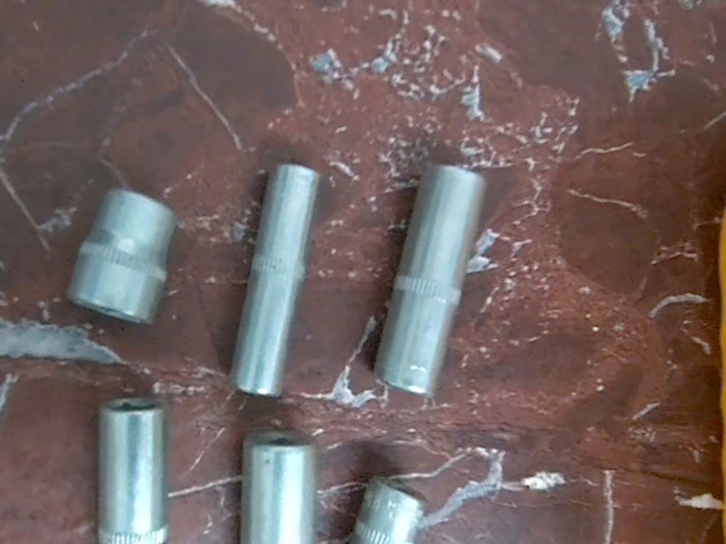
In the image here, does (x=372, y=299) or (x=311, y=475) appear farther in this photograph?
(x=372, y=299)

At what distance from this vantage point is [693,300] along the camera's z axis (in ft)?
0.670

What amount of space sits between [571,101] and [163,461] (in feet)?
0.420

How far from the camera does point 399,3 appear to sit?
174mm

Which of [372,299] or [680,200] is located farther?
[680,200]

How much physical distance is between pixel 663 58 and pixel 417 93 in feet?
0.221

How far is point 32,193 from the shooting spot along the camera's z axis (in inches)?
5.69

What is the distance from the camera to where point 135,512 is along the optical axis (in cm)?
13.9

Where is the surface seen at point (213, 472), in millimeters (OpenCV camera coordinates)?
(-35, 44, 159)

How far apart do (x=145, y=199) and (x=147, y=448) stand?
0.156 feet

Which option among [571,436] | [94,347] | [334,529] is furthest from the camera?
[571,436]

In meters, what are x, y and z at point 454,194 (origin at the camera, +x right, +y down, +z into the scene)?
(0.019, -0.015, 0.164)

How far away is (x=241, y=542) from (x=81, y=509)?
0.036 m

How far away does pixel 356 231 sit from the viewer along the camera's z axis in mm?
171

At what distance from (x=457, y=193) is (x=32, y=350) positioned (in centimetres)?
9.8

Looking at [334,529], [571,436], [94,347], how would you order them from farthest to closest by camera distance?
[571,436] → [334,529] → [94,347]

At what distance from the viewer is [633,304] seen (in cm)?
19.8

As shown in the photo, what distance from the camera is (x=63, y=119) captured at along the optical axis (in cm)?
14.7

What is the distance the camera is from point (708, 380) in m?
0.207

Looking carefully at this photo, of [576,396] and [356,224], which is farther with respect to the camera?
[576,396]

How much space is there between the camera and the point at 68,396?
0.483ft

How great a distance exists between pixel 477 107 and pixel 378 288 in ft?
0.155

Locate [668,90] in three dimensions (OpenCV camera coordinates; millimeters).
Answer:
(75, -42, 200)
